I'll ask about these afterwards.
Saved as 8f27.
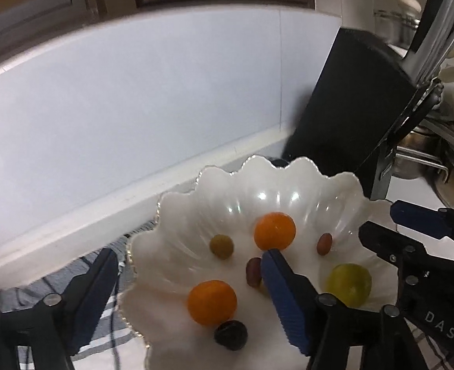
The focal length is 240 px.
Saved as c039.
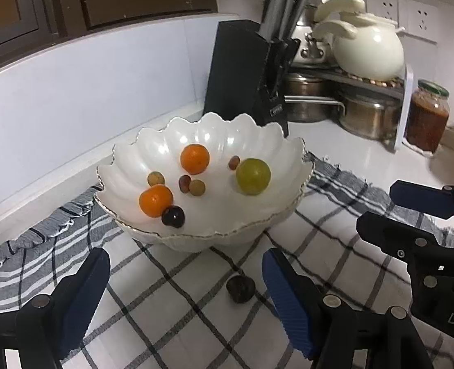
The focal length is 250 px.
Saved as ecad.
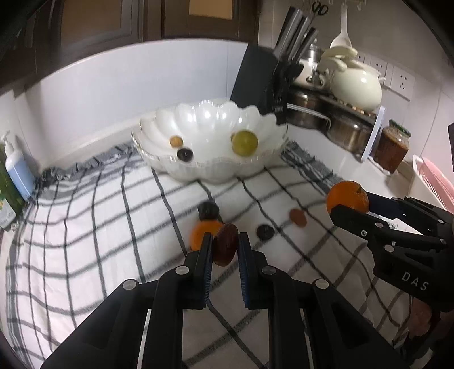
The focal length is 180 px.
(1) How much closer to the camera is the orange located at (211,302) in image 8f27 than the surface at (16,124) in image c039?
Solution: 7.6 cm
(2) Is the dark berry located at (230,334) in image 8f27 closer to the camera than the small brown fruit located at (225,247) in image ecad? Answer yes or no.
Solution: no
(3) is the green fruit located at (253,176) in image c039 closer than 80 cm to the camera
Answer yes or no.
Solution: yes
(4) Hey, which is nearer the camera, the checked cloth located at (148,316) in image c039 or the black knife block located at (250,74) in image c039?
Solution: the checked cloth
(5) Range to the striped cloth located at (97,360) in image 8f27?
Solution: approx. 16.8 cm
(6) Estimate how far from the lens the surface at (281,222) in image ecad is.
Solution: approx. 22.6 cm
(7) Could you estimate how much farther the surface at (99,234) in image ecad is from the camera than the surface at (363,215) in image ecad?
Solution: approx. 9.6 cm
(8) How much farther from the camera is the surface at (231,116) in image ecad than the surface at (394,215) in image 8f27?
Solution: 23.4 cm
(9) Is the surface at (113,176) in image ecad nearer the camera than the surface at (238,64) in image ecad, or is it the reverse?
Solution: the surface at (113,176) in image ecad
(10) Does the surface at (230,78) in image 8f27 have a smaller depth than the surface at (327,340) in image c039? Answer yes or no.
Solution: no
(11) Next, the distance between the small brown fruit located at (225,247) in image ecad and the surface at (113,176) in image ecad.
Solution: approx. 28.5 cm
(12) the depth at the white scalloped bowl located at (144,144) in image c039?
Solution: approx. 39.8 cm
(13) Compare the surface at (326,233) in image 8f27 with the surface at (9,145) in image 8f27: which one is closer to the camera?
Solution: the surface at (9,145) in image 8f27
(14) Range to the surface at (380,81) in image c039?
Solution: approx. 40.2 cm
